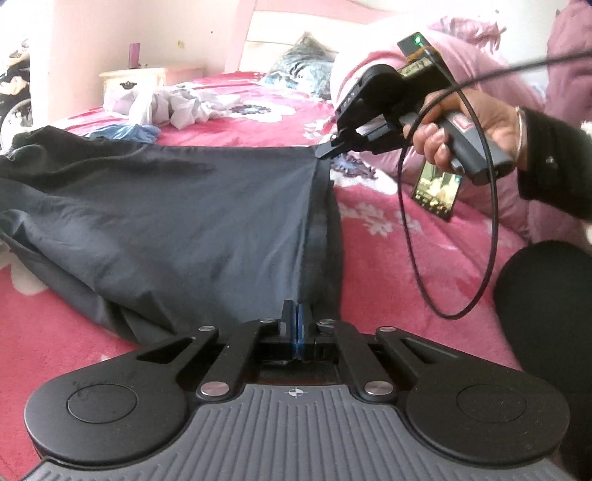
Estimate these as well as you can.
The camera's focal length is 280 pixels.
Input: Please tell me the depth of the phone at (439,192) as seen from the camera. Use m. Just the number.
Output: 0.380
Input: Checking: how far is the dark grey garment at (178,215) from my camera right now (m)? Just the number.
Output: 0.250
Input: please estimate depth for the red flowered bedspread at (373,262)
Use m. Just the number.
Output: 0.260
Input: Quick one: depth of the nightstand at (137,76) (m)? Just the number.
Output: 1.042
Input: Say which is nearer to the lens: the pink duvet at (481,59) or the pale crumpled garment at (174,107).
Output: pink duvet
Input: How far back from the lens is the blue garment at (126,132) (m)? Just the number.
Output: 0.377
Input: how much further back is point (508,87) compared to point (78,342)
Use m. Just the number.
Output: 0.168
